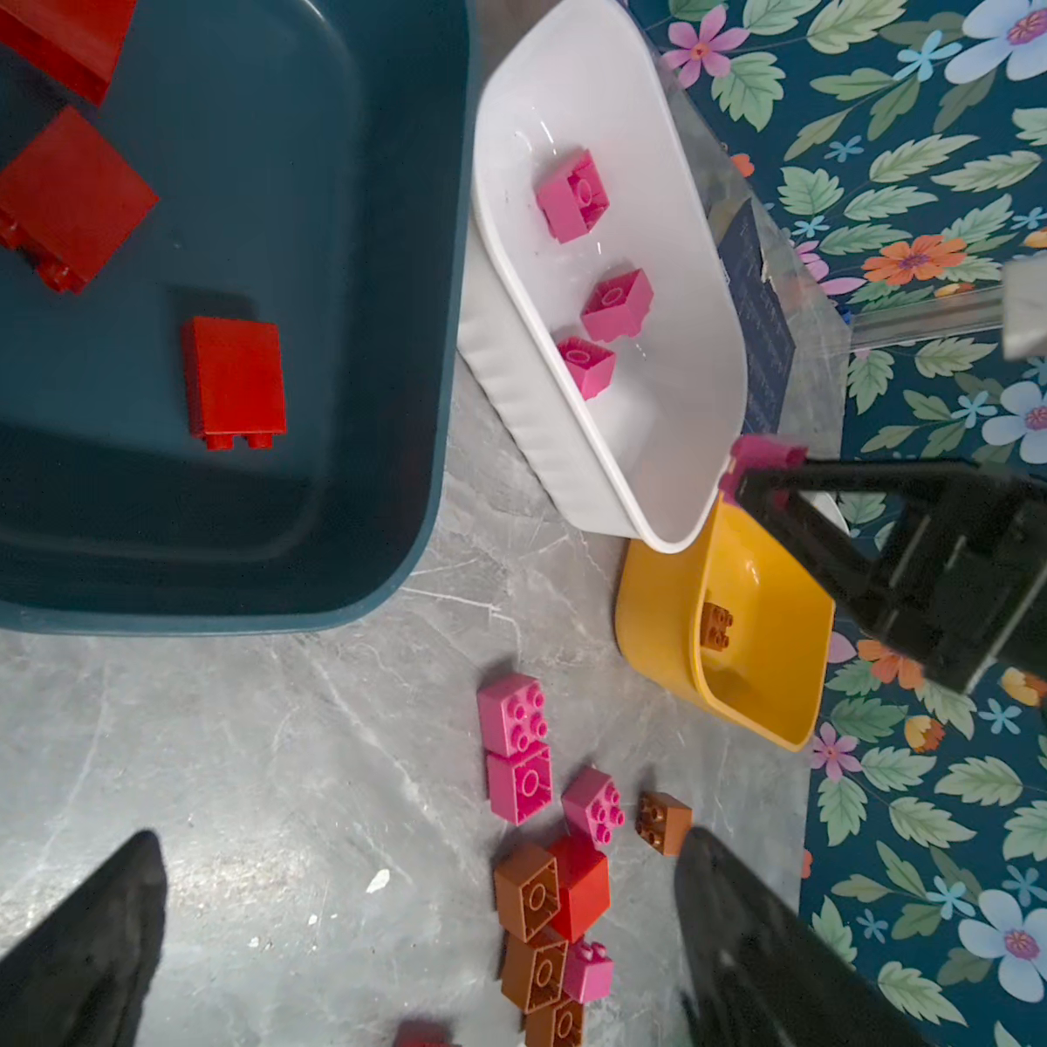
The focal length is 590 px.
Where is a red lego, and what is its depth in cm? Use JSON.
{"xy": [68, 201], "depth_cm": 17.6}
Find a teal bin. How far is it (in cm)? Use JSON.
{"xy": [3, 463], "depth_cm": 17.9}
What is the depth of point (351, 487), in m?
0.239
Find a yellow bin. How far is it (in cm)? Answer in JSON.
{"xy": [754, 681], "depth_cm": 50.6}
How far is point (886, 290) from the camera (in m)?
0.682
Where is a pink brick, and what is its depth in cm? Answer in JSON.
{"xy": [522, 776], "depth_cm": 31.3}
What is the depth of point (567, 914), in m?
0.332
